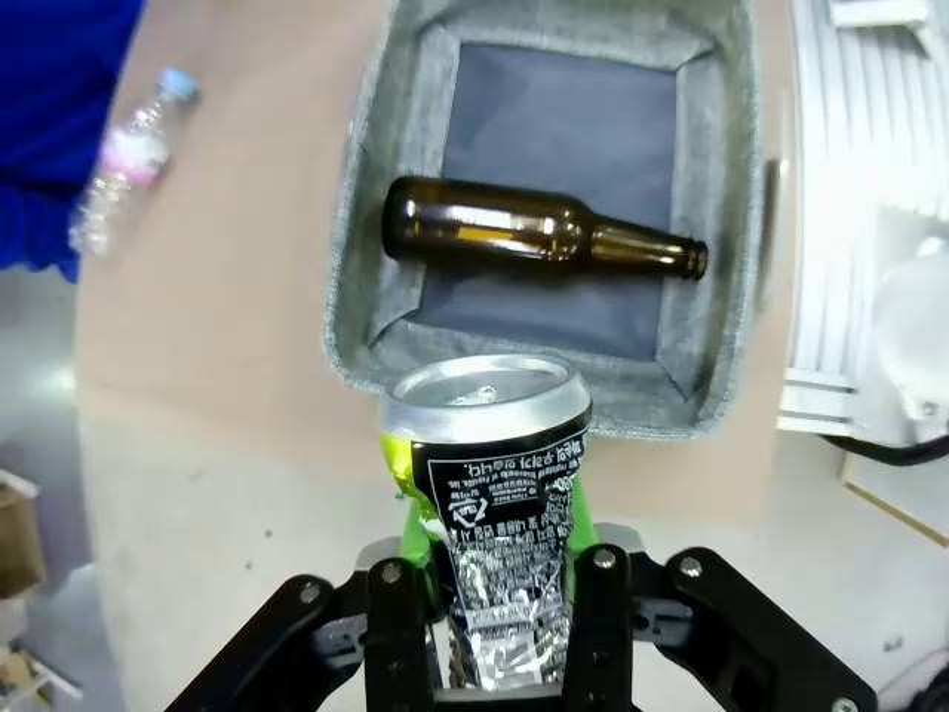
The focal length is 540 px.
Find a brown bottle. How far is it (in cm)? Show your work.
Position in the image: (543, 236)
Edge pixels: (543, 267), (549, 193)
Span in pixels = √((549 − 543)² + (267 − 193)²) = 74 px
True span ≈ 4.4 cm
Depth = focal length × true span ÷ span in pixels = 540 × 4.4 ÷ 74 = 32.1 cm
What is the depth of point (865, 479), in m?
1.045
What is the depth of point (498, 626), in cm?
11.7
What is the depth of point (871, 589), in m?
1.116
